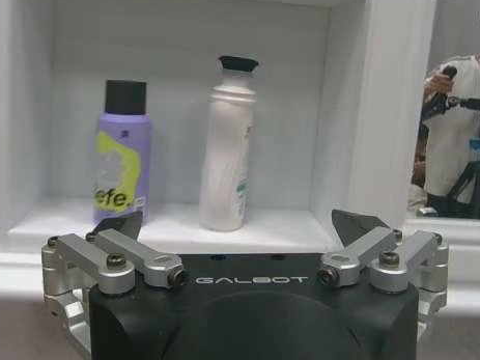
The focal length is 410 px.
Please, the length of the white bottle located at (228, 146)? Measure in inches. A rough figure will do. 6 inches
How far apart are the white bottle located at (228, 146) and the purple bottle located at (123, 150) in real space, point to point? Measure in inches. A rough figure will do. 3 inches
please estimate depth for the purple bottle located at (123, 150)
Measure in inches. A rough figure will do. 13 inches
